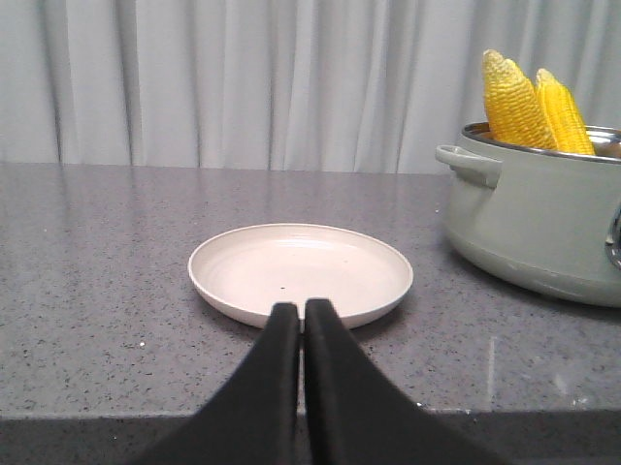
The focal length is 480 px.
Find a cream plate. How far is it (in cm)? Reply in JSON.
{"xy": [248, 268], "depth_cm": 44.2}
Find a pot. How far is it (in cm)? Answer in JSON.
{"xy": [534, 213], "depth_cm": 40.2}
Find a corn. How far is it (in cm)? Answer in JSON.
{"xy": [516, 118], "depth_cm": 42.0}
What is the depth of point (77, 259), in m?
0.47
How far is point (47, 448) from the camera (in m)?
0.28
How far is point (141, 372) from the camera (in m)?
0.31
